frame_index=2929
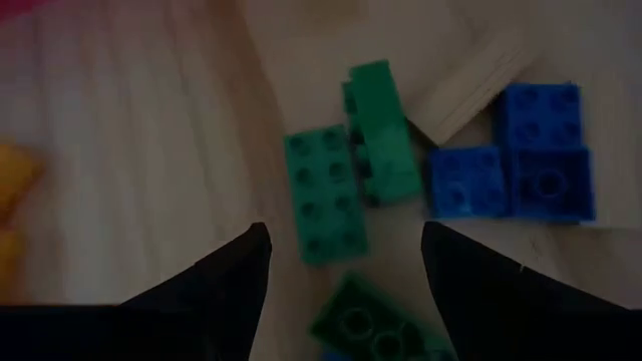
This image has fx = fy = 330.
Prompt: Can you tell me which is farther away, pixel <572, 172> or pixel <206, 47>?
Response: Pixel <206, 47>

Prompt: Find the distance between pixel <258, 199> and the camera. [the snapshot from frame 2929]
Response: 0.174 m

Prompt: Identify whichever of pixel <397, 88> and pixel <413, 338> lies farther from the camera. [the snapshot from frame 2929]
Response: Pixel <397, 88>

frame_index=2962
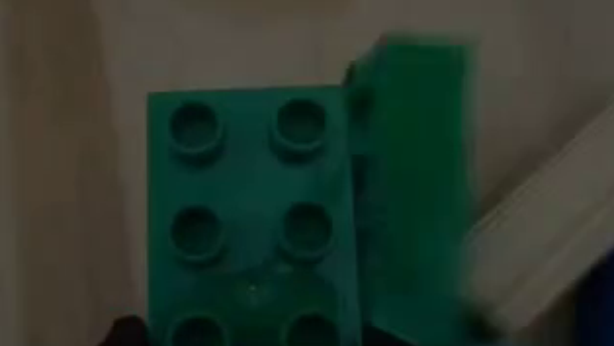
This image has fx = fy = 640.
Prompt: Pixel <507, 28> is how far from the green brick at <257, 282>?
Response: 0.119 m

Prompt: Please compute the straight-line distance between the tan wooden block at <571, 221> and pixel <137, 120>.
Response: 0.104 m

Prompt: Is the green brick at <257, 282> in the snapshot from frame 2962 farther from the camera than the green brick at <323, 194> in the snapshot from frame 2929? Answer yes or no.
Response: No

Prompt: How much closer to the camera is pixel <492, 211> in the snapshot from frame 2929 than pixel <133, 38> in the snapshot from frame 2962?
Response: 0.024 m

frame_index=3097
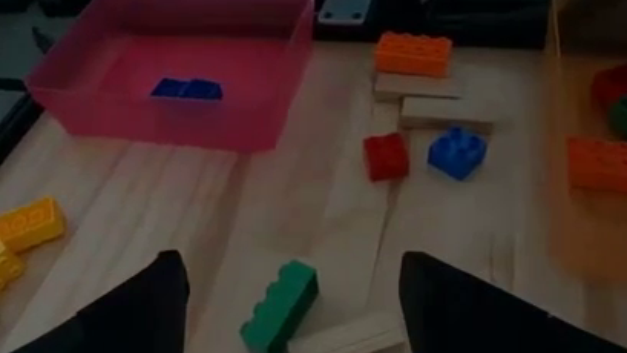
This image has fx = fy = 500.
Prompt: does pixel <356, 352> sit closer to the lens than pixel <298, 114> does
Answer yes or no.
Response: Yes

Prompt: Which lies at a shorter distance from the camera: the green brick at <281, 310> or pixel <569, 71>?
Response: The green brick at <281, 310>

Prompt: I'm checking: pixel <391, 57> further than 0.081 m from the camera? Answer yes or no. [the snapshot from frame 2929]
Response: Yes

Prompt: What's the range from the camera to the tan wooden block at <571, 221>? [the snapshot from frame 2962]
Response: 0.151 m

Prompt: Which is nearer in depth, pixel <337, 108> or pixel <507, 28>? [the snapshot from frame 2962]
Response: Pixel <337, 108>

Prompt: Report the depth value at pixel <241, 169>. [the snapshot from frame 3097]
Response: 0.440 m

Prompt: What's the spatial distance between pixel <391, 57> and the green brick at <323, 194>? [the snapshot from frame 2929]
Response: 0.088 m

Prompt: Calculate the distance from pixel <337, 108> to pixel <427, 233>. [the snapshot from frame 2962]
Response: 0.038 m

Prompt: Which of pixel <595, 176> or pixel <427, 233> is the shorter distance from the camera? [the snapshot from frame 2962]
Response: Pixel <427, 233>

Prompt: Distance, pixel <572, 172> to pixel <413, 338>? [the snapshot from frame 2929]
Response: 0.096 m

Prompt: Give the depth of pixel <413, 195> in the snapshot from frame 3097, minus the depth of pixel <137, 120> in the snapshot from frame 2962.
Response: 0.246 m

